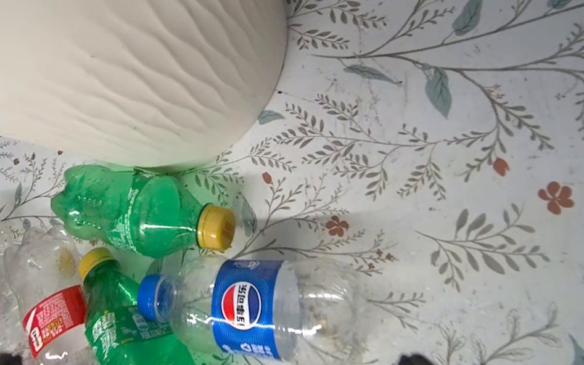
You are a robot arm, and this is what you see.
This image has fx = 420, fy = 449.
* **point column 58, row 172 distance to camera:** 40 cm.
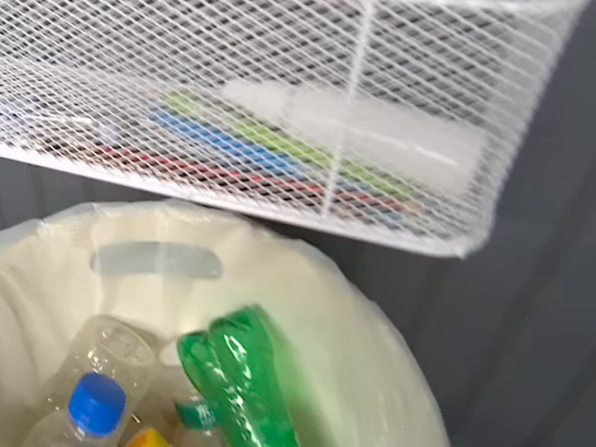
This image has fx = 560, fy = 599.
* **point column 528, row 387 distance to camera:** 52 cm.
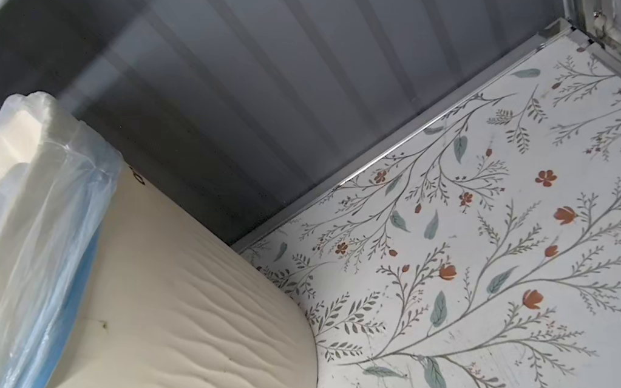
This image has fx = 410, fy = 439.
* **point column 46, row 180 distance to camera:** 21 cm.
